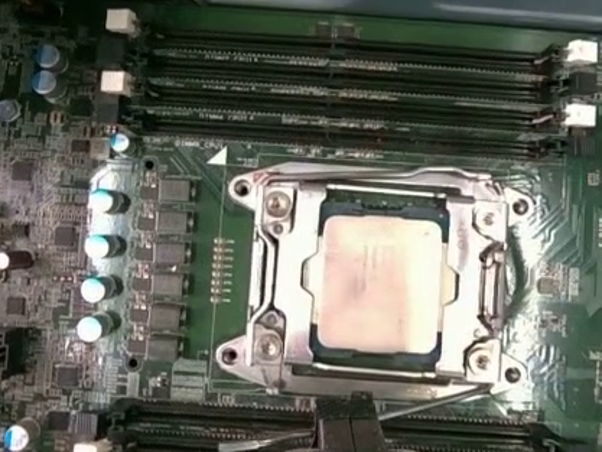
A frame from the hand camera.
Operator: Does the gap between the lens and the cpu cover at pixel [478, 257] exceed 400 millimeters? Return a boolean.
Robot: False
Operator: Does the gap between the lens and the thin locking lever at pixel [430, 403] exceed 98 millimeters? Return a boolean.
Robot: True
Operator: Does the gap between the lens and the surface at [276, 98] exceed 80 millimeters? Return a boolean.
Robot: True
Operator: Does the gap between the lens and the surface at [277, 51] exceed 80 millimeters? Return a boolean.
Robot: True
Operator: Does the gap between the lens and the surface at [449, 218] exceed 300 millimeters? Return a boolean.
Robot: False
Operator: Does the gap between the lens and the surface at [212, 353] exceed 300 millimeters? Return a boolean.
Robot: False
